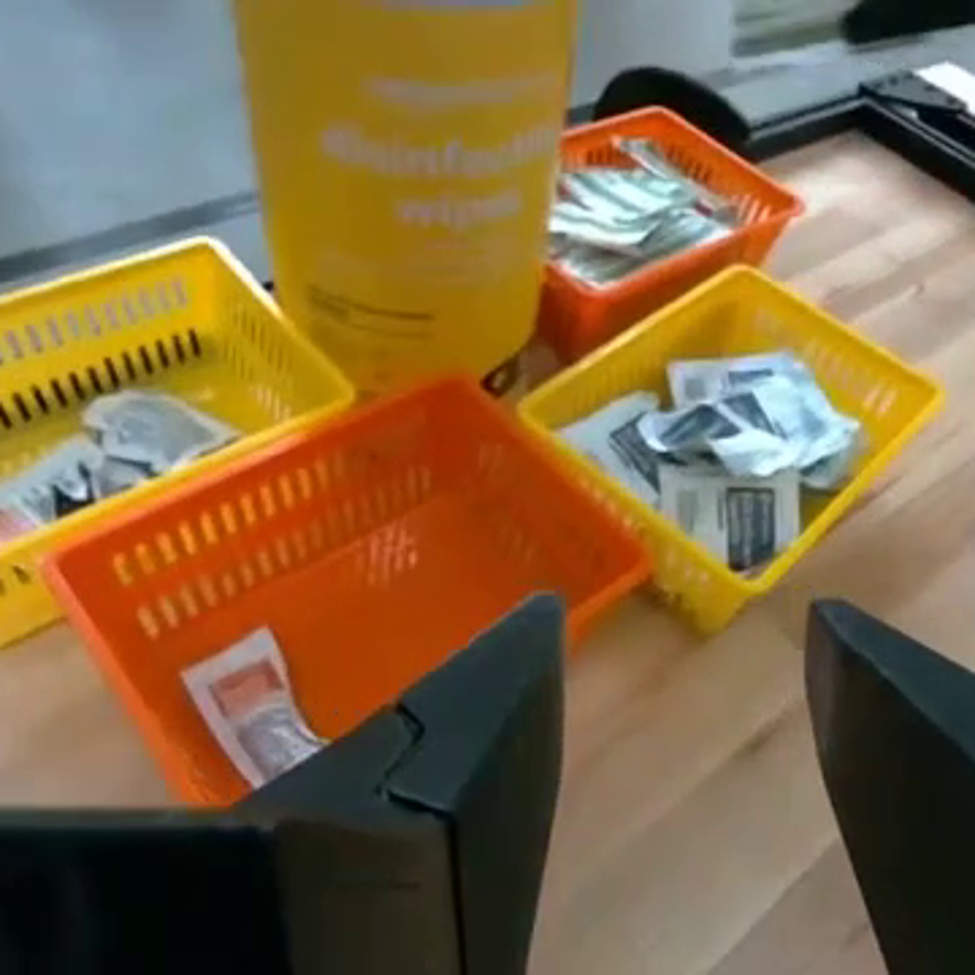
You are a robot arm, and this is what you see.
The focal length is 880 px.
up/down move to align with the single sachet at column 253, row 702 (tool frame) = 4.3 inches down
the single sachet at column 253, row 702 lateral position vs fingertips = 5.0 inches to the left
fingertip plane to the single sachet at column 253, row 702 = 6.0 inches
